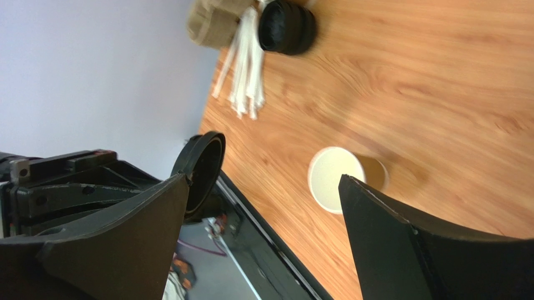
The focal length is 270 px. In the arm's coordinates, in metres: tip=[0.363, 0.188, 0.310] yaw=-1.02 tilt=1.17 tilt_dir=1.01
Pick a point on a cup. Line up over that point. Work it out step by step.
Cup: pixel (334, 163)
Spot straight below the gripper: (432, 174)
Offset right in the image: about -0.107 m
Offset up in the image: about 0.017 m
Image right, in the arm's axes = (cos(yaw), sin(yaw)) = (cos(-1.02), sin(-1.02)) = (0.523, -0.852)
Image up, in the arm's axes = (-sin(yaw), cos(yaw)) = (0.852, 0.523)
Move = offset right * image right + offset up * image up = -0.107 * (0.523, -0.852) + 0.017 * (0.852, 0.523) = (-0.041, 0.100) m
Goal = tip + move = (0.363, 0.188) + (-0.041, 0.100) = (0.322, 0.288) m
Distance to move = sqrt((-0.041)^2 + 0.100^2) = 0.108 m
Lined up before the move (within 0.02 m)? 0.108 >= 0.02, so no
